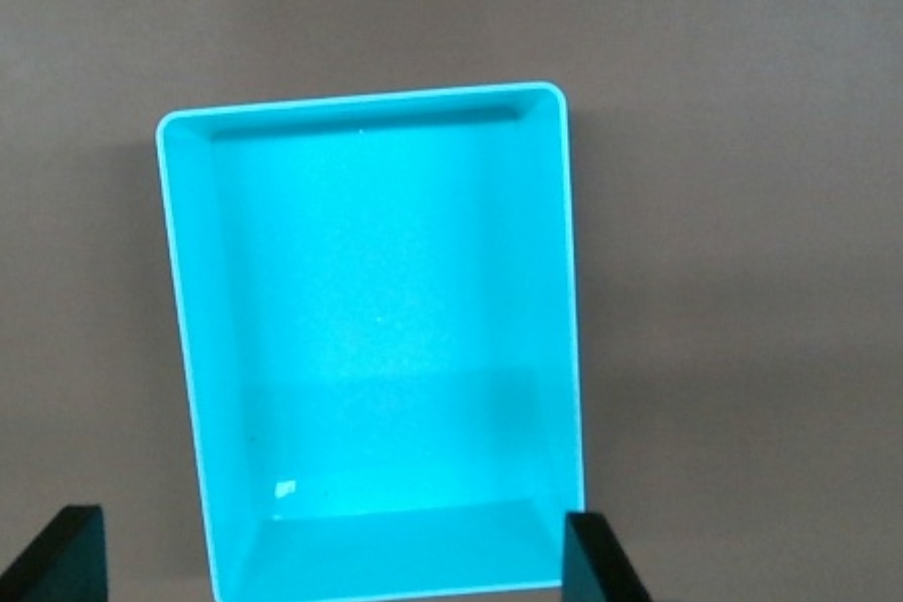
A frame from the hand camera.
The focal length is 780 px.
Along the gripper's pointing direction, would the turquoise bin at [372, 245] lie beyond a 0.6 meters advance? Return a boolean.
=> False
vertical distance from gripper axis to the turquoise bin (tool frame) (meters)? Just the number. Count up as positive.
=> 0.012
